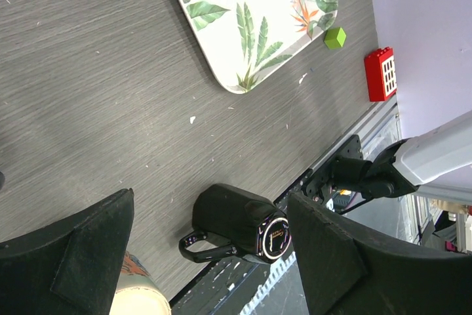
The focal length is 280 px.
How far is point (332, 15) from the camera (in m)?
0.488
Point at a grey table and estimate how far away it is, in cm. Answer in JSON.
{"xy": [67, 98], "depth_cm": 27.4}
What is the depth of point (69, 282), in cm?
8.3
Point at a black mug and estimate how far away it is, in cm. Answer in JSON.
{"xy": [238, 220], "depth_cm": 31.8}
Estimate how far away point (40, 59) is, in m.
0.257
